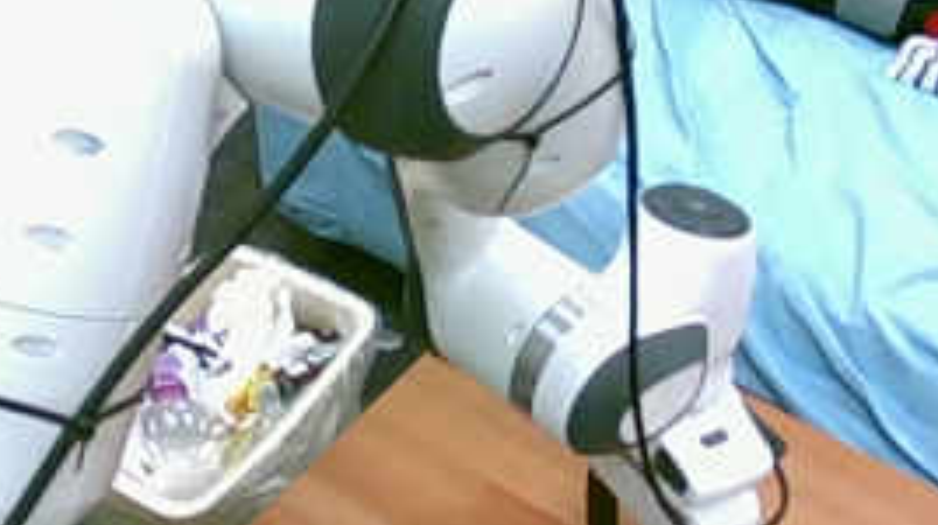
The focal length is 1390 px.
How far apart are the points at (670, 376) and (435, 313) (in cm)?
14.9
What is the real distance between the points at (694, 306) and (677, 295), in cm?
1.7
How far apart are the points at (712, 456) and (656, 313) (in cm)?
13.4
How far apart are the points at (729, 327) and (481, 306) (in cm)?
15.7
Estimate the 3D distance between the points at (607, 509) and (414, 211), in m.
0.363
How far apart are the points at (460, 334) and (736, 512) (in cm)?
22.3
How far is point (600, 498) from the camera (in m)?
1.042
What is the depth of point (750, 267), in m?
0.845
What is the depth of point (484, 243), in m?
0.826
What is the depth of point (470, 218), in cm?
78.9
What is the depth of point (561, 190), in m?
0.629
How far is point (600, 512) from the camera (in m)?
1.049
